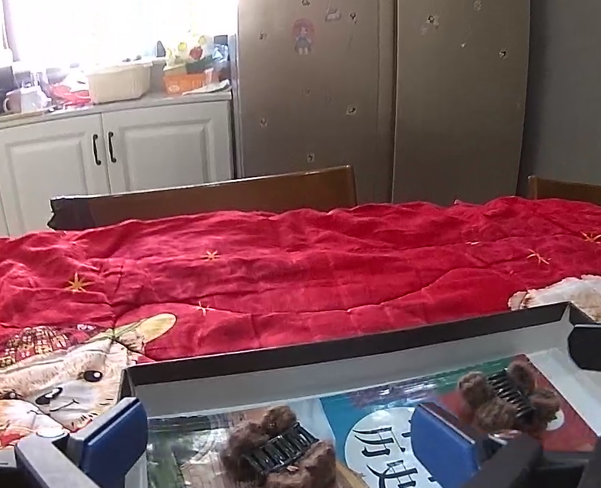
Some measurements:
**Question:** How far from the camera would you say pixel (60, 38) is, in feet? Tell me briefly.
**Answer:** Estimated at 6.2 feet.

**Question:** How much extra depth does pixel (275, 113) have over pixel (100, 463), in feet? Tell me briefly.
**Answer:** Roughly 4.1 feet farther from the camera.

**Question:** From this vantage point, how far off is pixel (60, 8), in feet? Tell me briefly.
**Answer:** About 6.0 feet from the camera.

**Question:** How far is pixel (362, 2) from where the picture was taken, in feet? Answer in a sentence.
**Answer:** Pixel (362, 2) sits about 4.1 feet away.

